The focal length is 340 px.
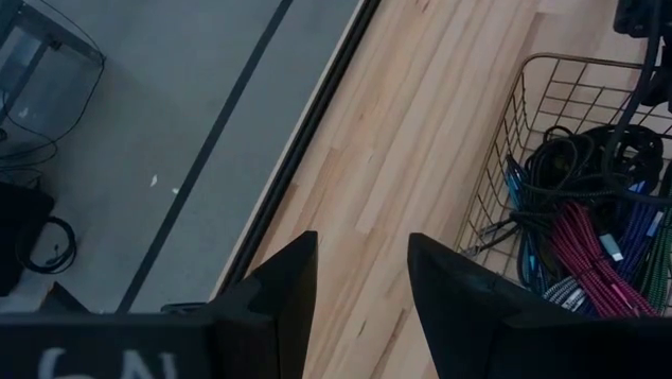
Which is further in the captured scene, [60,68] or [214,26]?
[60,68]

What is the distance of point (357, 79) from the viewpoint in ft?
1.884

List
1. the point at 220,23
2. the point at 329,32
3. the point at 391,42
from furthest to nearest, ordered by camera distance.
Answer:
the point at 220,23 → the point at 329,32 → the point at 391,42

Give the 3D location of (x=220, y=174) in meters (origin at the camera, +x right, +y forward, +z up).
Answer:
(-0.564, 1.684, 0.073)

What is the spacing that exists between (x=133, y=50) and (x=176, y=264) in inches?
59.06

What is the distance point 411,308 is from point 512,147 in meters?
0.254

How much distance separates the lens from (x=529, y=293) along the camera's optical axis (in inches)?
2.64

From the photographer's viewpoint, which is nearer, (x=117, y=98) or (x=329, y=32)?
(x=329, y=32)

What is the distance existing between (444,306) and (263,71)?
1880 millimetres

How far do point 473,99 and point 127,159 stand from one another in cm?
198.9

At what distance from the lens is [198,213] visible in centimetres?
165.9

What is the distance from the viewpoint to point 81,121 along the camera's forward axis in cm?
217.3

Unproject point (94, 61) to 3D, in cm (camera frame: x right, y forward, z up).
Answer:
(-162.2, 229.6, 86.3)

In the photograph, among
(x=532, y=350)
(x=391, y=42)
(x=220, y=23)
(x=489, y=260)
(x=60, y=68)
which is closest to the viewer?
(x=532, y=350)

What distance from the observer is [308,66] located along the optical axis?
67.21 inches

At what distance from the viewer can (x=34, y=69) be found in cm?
233.1

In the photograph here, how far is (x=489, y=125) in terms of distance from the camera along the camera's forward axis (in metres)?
0.480

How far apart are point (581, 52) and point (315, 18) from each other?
156.6cm

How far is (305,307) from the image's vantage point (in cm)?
8.4

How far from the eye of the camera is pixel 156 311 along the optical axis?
157.9cm

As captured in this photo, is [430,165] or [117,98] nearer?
[430,165]

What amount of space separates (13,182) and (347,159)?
2.692m

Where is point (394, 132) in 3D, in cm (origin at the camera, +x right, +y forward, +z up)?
(9.0, 52.5, 8.7)
